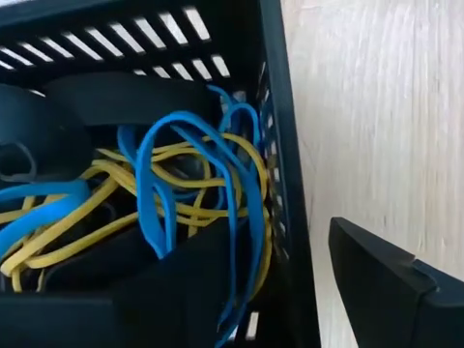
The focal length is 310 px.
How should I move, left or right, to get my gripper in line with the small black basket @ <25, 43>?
Left.
